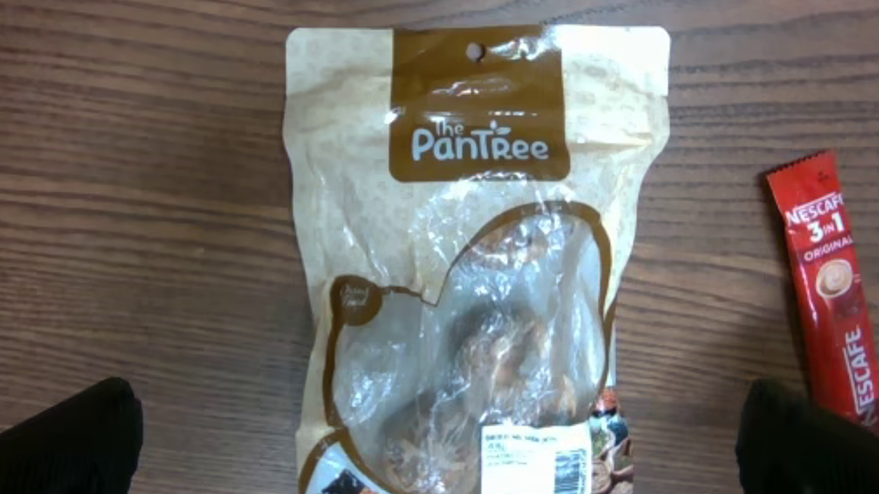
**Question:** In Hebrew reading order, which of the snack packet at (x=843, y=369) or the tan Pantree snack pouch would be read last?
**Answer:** the tan Pantree snack pouch

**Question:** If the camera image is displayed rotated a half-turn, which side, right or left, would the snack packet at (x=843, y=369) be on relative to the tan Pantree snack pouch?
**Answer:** left

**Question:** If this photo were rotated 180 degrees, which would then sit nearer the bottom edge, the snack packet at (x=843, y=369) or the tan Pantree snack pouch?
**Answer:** the tan Pantree snack pouch

